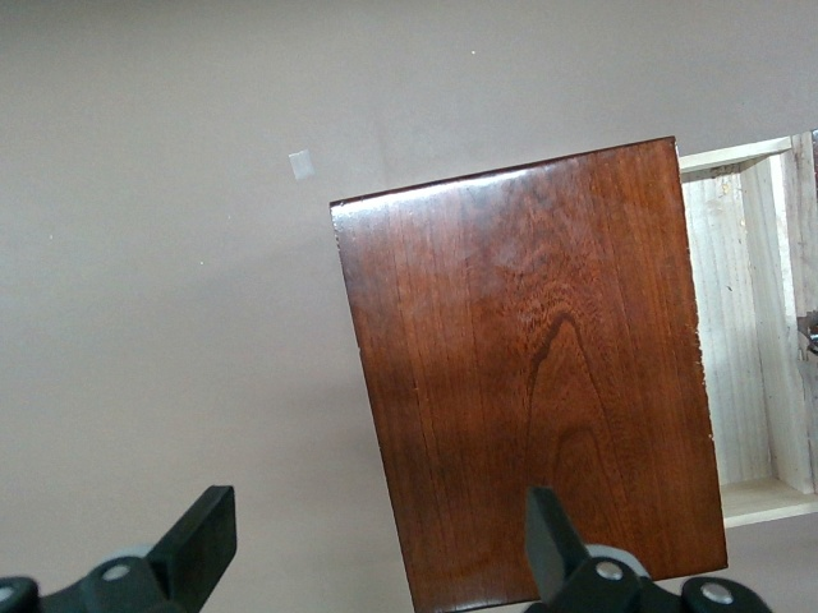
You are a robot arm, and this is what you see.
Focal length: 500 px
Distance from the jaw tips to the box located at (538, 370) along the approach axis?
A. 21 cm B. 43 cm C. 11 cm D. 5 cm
A
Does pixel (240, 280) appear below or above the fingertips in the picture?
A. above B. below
A
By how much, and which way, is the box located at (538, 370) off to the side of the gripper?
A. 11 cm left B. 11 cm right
B
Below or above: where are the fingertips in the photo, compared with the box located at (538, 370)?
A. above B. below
B
